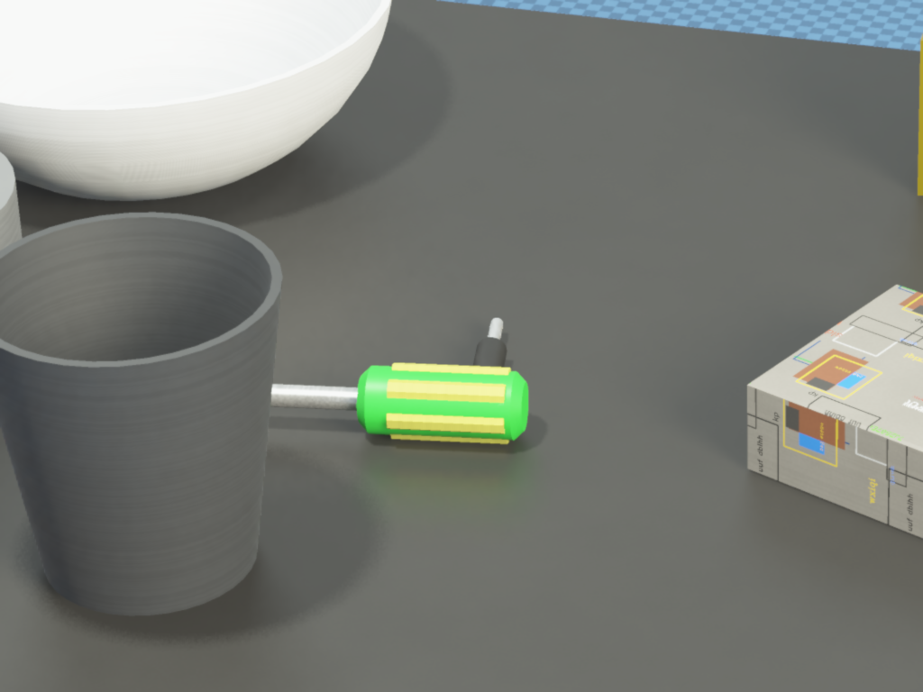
> Find the depth of the cup located at (140, 432). Round it.
Around 41in.
> Compared with the screwdriver located at (425, 402), is the spot at pixel (278, 13) closer to the camera? True or false?
False.
> How far off is the spot at pixel (103, 195) from whoever took this picture? Round it.
Around 50in.
> Taking depth into account, what's the distance between the cup located at (140, 432) and the screwdriver located at (425, 402)? Round it.
Around 5in.
> Of the spot at pixel (141, 193) and the spot at pixel (131, 523), is the latter farther from the camera? True or false?
False.
> Which is the more distant of the spot at pixel (110, 436) and the spot at pixel (137, 28)?
The spot at pixel (137, 28).
> How far is the spot at pixel (141, 193) located from the spot at pixel (685, 336)? Round it.
Around 8in.
